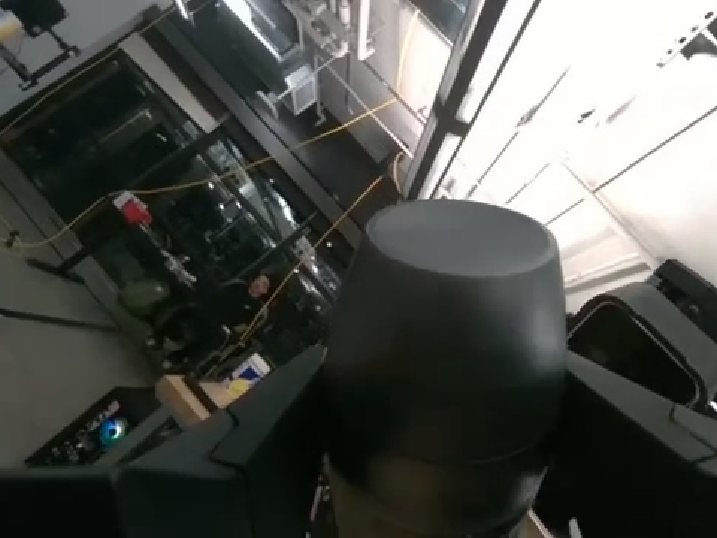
The point at (x=381, y=287) to the point at (x=64, y=419), how far? Give it in m.
Answer:
My estimate is 3.02 metres.
The point at (x=629, y=41) to the point at (x=272, y=174), how far? Give it in m.
Answer:
My estimate is 2.99 metres.
The point at (x=438, y=269) to the point at (x=169, y=124), how far? Give it in m.
Answer:
My estimate is 4.48 metres.
I want to know how far the point at (x=272, y=174) is from the camera. Give it in m.
Answer:
It's 4.10 metres away.
